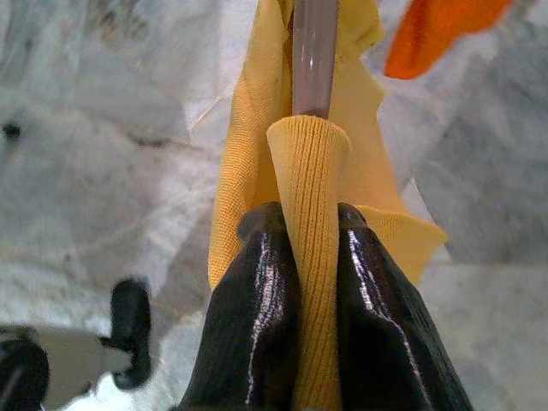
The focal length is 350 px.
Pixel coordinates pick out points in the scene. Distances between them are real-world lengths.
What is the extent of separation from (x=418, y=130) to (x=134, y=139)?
1.883ft

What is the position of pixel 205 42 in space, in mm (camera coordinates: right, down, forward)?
(-147, -341, 735)

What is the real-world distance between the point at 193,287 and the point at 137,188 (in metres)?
0.226

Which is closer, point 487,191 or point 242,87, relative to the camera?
point 242,87

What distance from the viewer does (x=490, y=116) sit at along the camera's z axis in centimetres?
68.5

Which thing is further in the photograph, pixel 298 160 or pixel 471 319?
pixel 471 319

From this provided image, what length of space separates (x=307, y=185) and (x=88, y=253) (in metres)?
0.712

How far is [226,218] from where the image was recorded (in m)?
0.100

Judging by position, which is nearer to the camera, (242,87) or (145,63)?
(242,87)

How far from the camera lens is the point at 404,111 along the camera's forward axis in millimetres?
691

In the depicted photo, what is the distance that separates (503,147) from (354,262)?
0.759 meters

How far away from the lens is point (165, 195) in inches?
26.94

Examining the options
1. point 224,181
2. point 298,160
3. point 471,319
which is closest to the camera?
point 298,160

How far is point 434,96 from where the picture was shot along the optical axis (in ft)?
2.278

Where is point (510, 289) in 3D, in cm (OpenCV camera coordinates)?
(43.7, 16.4, 63.5)

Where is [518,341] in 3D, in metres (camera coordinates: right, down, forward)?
(0.441, 0.253, 0.621)

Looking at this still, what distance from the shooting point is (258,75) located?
0.384ft

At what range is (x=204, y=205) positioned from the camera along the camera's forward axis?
2.223 ft

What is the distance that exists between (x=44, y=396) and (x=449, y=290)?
0.626 metres

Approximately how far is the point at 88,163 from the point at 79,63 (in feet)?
0.745

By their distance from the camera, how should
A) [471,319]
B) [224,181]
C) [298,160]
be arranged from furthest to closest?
1. [471,319]
2. [224,181]
3. [298,160]

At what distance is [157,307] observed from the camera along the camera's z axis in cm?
64.7

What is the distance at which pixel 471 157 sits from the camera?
674mm
